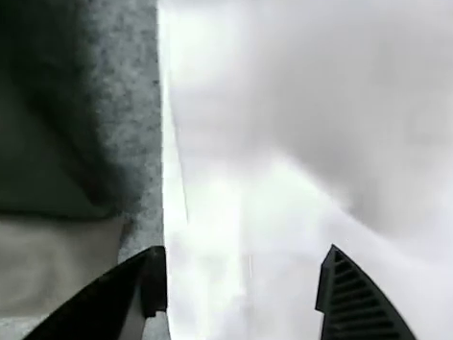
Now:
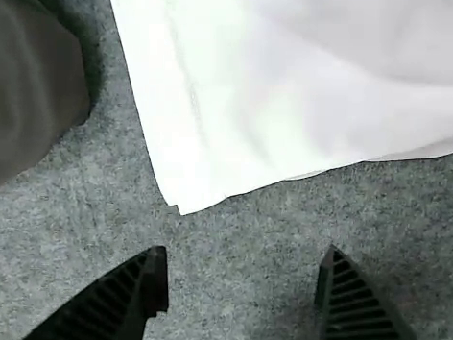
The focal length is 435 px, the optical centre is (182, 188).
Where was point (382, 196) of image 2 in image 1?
out of view
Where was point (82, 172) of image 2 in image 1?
hidden
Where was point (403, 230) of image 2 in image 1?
out of view
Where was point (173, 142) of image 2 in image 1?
[212, 298]
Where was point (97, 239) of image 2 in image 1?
out of view
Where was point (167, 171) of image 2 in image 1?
[197, 319]
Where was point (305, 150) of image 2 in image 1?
hidden
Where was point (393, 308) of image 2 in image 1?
on the gripper
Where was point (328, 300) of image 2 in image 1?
on the gripper
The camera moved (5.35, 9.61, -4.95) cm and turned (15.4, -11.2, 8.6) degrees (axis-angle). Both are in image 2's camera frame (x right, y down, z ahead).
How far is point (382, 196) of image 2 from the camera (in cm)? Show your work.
Same point in image 1: out of view, so can't triangulate
Depth: about 19.5 cm
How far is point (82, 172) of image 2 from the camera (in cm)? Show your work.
Same point in image 1: hidden, so can't triangulate
Depth: about 19.9 cm
